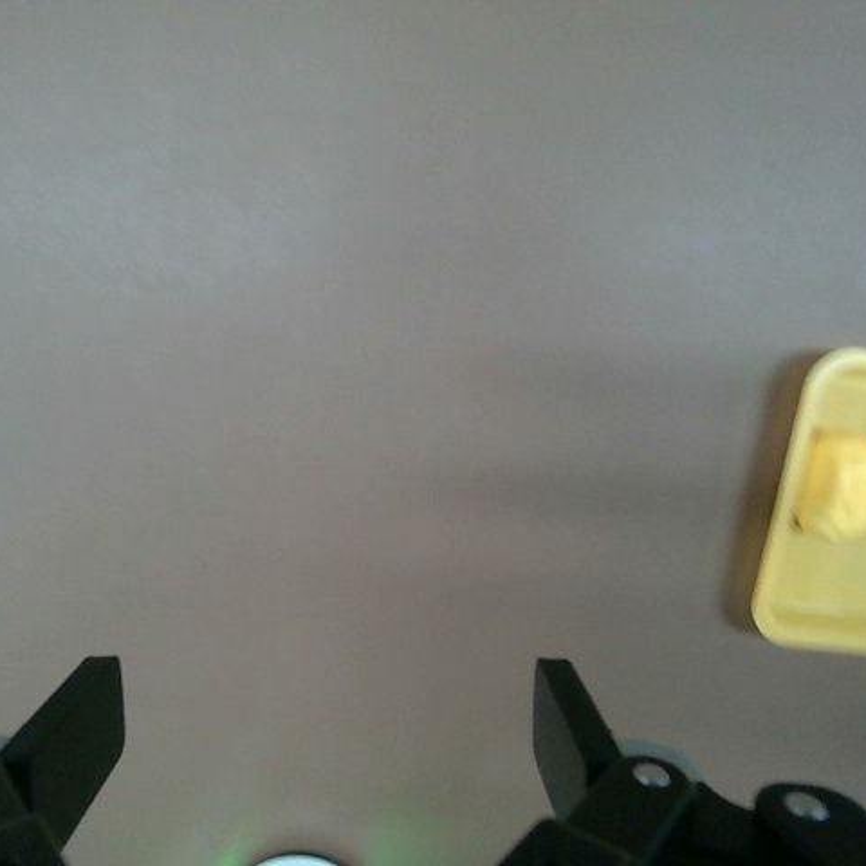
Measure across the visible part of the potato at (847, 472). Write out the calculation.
Physical size ≈ 9.1 cm
Opposite edges: (829, 540), (858, 436)
Size in pixels = √((858 − 829)² + (540 − 436)²) = 108 px
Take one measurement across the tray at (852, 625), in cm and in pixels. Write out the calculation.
Physical size ≈ 27.0 cm
Opposite edges: (848, 350), (848, 652)
Size in pixels = 652 − 350 = 302 px
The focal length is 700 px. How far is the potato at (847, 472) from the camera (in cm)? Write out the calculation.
Depth = focal length × physical size / size in pixels = 700 × 9.1 / 108 = 59.0 cm
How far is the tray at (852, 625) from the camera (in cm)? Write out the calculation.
Depth = focal length × physical size / size in pixels = 700 × 27.0 / 302 = 62.6 cm
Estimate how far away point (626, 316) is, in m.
0.58
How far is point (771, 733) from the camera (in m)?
0.66
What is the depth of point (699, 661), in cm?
64.5
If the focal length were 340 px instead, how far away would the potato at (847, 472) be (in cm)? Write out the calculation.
Depth = focal length × physical size / size in pixels = 340 × 9.1 / 108 = 28.6 cm
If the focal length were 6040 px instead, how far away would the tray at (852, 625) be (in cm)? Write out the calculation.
Depth = focal length × physical size / size in pixels = 6040 × 27.0 / 302 = 540.0 cm
